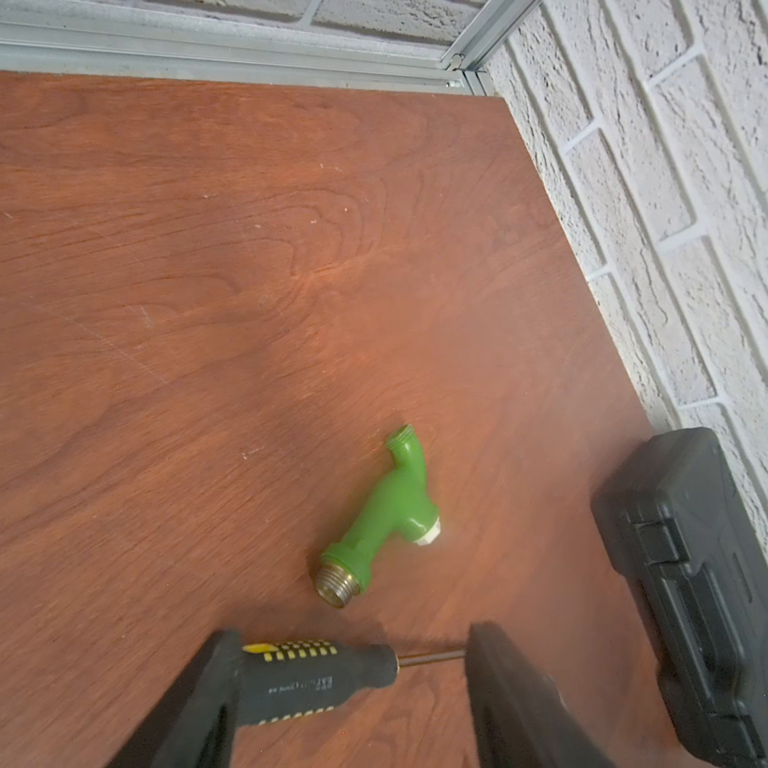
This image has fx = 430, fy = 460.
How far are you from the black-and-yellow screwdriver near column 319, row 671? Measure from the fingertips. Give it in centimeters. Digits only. 11.5
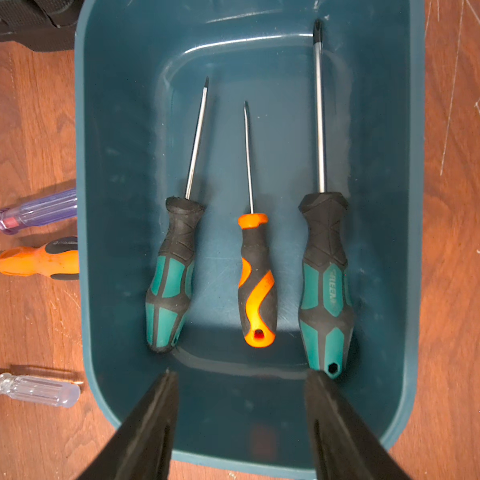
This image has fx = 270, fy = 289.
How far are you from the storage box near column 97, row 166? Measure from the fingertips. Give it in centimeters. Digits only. 13.3
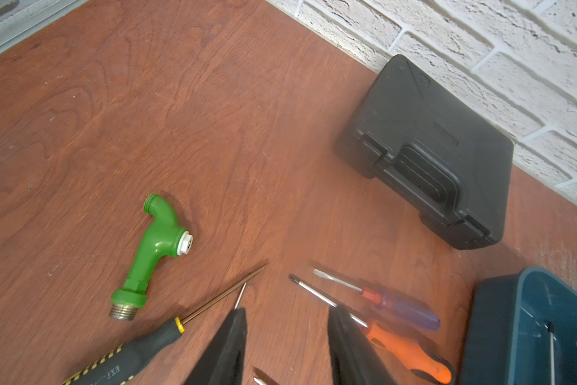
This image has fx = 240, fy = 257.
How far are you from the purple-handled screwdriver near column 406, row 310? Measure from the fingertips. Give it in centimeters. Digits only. 26.2
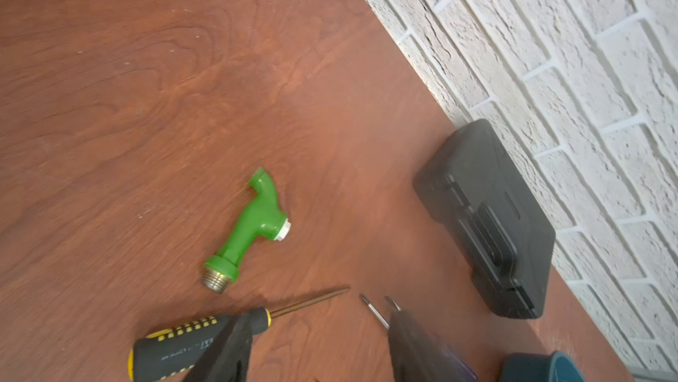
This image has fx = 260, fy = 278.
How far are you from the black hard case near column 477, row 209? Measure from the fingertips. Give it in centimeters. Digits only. 33.7
